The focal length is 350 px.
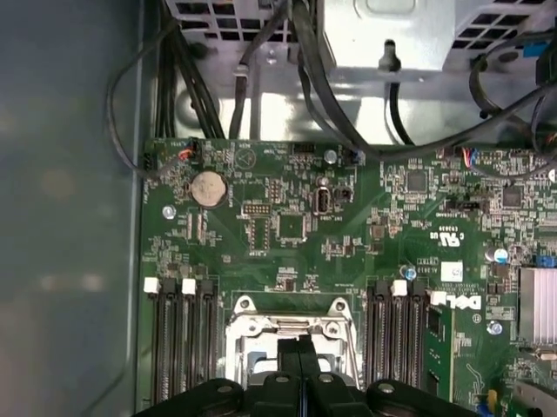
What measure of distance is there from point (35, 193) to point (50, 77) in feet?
0.138

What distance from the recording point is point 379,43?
12.4cm

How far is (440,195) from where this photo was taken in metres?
0.205

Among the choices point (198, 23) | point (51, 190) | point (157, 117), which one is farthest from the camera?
point (157, 117)

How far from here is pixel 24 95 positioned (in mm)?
110

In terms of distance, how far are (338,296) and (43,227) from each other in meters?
0.151

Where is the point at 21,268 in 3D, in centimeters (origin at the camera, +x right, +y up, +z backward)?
(-8.3, -1.8, -11.1)

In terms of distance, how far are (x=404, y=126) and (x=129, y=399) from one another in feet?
0.763

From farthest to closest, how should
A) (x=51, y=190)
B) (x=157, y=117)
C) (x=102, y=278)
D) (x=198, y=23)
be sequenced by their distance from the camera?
(x=157, y=117)
(x=198, y=23)
(x=102, y=278)
(x=51, y=190)

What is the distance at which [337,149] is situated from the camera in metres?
0.205

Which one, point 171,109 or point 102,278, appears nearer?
point 102,278

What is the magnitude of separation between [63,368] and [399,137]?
20.9 centimetres

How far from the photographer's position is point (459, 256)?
0.670 feet

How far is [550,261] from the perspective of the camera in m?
0.196

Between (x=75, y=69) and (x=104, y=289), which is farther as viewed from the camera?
(x=104, y=289)

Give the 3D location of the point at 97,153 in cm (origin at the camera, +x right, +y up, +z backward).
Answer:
(-8.2, 2.7, -15.8)

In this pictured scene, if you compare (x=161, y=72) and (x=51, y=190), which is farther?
(x=161, y=72)

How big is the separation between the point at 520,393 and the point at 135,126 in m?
0.252

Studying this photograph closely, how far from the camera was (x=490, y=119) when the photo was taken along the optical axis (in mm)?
191

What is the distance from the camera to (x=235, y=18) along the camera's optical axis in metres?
0.188

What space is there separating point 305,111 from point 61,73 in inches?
5.32

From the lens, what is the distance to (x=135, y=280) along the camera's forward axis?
19.8cm

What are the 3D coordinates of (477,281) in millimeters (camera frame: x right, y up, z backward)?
(120, -42, -204)
